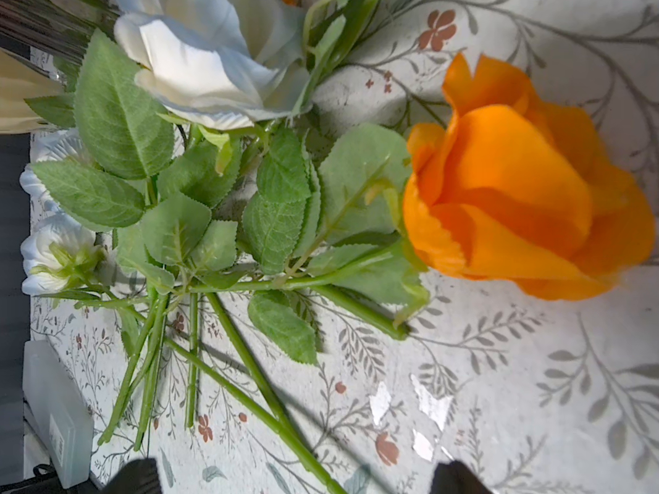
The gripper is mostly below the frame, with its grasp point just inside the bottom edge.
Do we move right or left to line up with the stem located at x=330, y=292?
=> Right.
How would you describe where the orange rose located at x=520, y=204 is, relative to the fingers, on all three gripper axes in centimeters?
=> 5.2 centimetres right, 5.2 centimetres up, 3.0 centimetres forward.
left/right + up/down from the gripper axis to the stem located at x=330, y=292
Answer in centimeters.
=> 1.4 centimetres right, 2.0 centimetres down.
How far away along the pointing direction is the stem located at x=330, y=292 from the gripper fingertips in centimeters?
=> 10.7 centimetres.
